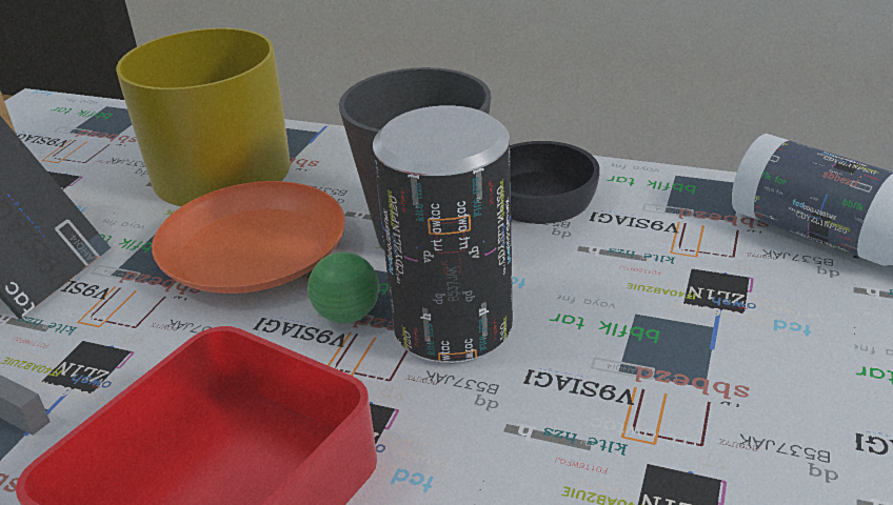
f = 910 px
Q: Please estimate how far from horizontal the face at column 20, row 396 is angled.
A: roughly 0 deg
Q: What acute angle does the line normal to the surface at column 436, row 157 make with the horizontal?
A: roughly 89 deg
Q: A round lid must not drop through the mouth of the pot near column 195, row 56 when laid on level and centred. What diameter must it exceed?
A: roughly 0.100 m
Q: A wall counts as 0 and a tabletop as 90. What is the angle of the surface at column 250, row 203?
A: roughly 54 deg
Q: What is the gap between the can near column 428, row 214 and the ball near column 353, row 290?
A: roughly 0.009 m
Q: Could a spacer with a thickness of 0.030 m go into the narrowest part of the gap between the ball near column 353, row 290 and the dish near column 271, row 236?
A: no
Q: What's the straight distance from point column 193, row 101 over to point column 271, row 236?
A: roughly 0.099 m
